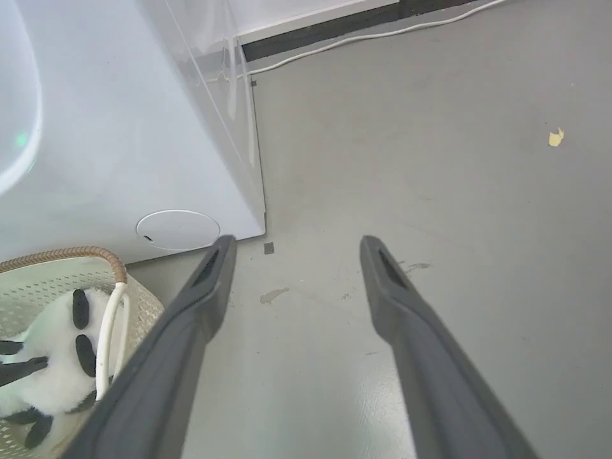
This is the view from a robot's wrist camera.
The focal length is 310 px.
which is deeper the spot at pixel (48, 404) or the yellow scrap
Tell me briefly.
The yellow scrap is the farther one.
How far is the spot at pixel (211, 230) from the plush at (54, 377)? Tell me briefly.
28.6 cm
